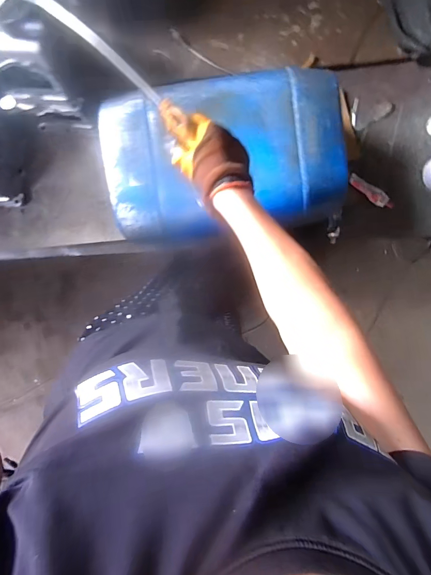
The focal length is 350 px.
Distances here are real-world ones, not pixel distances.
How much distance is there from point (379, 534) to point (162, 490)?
11.2cm

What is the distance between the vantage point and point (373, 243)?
1321 mm

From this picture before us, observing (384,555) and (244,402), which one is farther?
(244,402)

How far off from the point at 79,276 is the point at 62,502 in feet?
3.786

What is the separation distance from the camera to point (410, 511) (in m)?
0.194

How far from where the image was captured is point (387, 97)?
85.1 cm

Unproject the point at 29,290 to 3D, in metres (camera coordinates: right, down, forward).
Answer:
(-0.697, 0.011, 1.326)

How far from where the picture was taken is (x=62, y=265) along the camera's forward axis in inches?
51.61

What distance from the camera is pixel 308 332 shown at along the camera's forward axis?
37.1 centimetres

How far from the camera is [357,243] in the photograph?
4.413ft

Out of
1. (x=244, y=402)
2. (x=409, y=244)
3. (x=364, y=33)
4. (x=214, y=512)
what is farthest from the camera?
(x=409, y=244)

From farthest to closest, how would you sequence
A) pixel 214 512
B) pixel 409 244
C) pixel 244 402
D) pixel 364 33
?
1. pixel 409 244
2. pixel 364 33
3. pixel 244 402
4. pixel 214 512

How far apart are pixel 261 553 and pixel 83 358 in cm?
32.2

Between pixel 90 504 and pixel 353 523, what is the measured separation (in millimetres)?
131

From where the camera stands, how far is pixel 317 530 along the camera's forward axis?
171 millimetres

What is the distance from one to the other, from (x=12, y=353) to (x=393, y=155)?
1417 millimetres

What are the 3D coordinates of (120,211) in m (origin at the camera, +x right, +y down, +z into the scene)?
(-0.178, -0.143, 0.663)

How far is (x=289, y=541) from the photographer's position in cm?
16.3

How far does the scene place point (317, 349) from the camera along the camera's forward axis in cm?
36.0

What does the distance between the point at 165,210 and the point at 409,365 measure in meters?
1.248

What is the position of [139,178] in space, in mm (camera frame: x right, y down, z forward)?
(-141, -202, 655)

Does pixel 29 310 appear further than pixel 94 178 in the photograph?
Yes

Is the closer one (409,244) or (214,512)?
(214,512)
